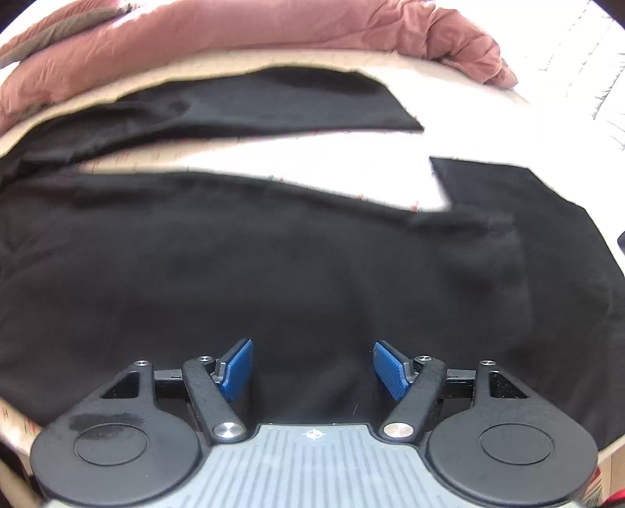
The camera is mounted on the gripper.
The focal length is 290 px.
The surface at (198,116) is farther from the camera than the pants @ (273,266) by 9.5 cm.
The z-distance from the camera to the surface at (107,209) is 17.4 cm.
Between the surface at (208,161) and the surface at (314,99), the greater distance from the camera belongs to the surface at (314,99).
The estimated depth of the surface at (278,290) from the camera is 15.1 cm.
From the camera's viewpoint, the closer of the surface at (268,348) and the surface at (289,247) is the surface at (268,348).
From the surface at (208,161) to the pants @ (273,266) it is 12.9 cm.
